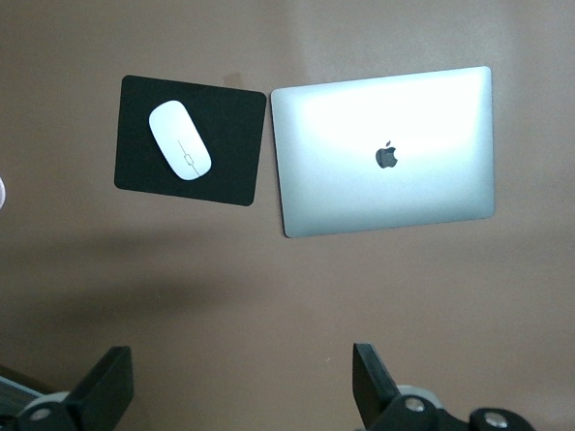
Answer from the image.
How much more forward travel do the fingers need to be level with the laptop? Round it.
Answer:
Around 38 centimetres forward.
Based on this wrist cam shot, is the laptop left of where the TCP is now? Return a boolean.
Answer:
False
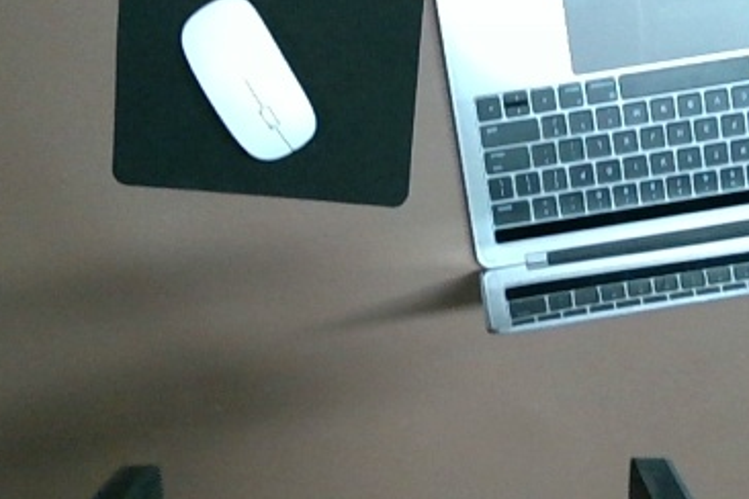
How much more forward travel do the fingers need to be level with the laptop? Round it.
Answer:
Around 39 centimetres forward.
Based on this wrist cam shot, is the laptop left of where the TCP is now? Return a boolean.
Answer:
False
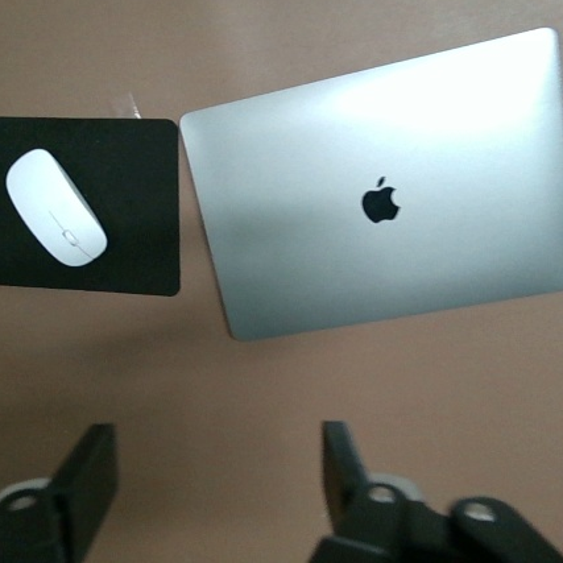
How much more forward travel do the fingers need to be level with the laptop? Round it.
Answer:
Around 27 centimetres forward.
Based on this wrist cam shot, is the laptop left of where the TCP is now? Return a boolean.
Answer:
False
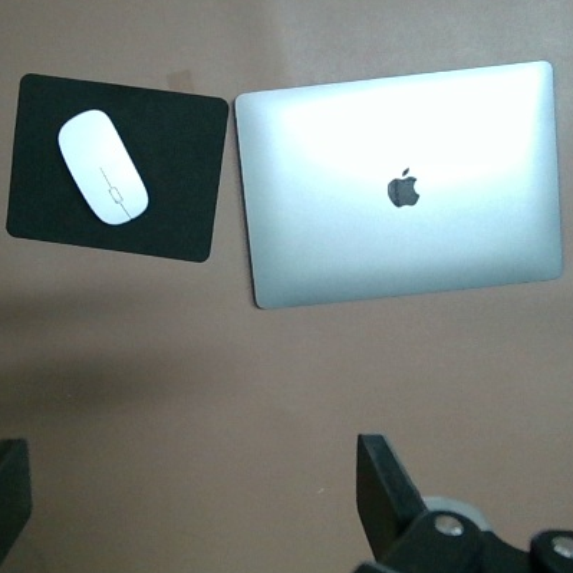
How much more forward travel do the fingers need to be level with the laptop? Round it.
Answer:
Around 38 centimetres forward.
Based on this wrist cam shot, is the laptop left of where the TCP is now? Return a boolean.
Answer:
False
